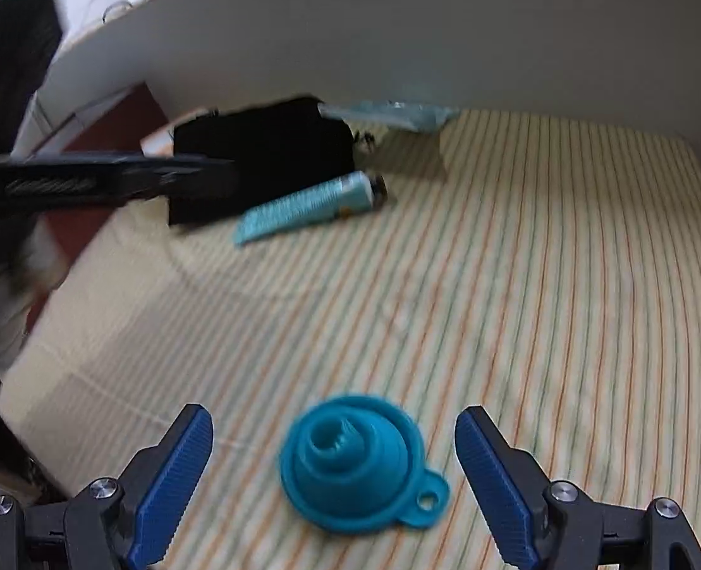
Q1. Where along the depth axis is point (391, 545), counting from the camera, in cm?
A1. 13.0 cm

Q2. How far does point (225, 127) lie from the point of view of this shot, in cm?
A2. 29.2 cm

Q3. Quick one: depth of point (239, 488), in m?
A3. 0.157 m

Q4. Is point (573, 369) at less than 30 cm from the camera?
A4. yes

